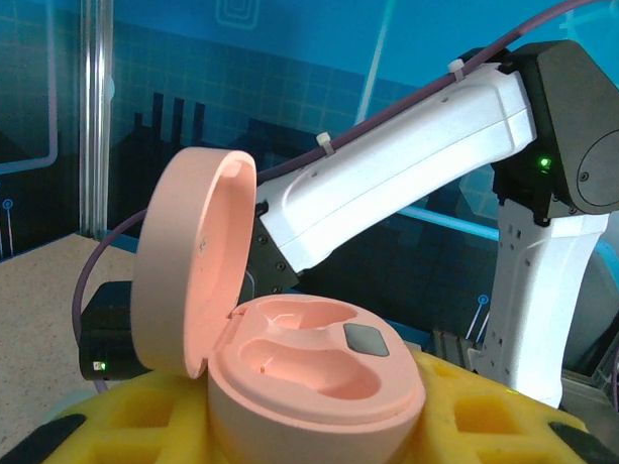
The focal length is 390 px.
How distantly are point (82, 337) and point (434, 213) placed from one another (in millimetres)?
555

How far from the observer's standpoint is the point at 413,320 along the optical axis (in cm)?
73.4

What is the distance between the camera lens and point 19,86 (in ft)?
2.02

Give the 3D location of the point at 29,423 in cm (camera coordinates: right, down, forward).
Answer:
(-28.6, 19.6, 39.6)

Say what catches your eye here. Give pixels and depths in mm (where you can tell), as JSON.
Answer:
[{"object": "pink charging case", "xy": [319, 400], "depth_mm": 57}, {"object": "purple cable", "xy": [80, 288]}]

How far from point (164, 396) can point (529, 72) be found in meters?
0.25

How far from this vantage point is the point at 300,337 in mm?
79

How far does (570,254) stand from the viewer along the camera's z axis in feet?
0.95

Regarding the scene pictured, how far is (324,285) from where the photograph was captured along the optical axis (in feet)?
2.49

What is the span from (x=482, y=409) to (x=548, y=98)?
0.717 feet

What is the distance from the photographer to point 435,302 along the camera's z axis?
0.71 metres

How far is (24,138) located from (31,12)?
195mm

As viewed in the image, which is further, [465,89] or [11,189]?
[11,189]

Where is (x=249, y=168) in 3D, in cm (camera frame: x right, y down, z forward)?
(-1.3, -1.4, 8.9)

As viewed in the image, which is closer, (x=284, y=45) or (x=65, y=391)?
(x=65, y=391)

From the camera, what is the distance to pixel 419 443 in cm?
6.1

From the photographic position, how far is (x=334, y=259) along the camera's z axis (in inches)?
29.02

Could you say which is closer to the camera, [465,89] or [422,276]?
[465,89]
